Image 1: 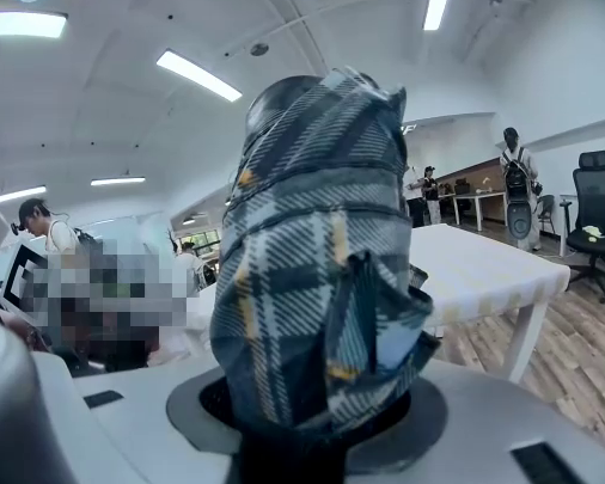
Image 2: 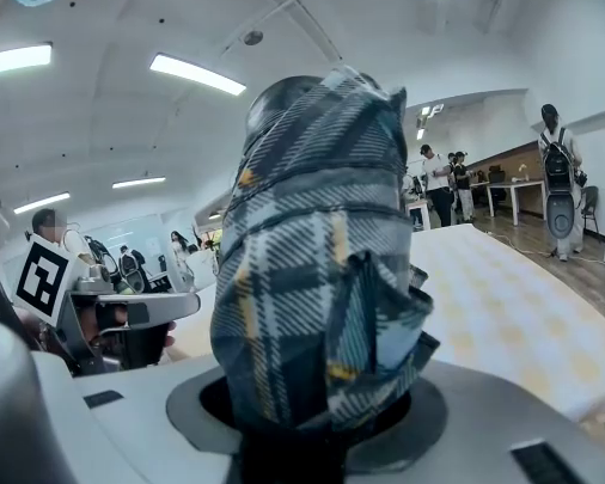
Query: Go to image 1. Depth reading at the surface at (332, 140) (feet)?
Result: Roughly 0.2 feet.
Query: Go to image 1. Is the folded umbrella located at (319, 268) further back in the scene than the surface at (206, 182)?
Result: No.
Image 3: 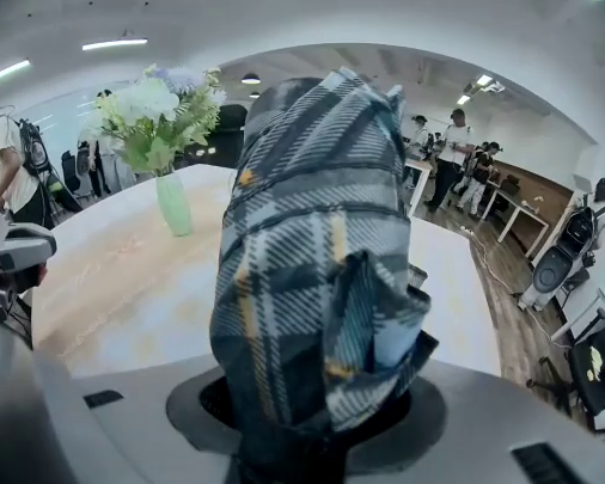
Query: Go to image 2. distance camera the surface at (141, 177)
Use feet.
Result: Roughly 10.6 feet.
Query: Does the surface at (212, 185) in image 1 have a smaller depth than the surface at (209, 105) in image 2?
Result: No.
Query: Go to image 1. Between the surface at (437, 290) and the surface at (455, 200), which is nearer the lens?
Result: The surface at (437, 290).
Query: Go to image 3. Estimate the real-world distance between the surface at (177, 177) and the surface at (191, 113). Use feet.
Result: Roughly 0.4 feet.
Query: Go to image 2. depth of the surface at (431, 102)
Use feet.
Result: Roughly 5.2 feet.
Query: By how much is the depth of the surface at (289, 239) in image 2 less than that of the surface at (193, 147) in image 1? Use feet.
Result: 10.0 feet.
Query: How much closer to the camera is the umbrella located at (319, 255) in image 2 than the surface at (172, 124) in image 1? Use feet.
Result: 7.9 feet.
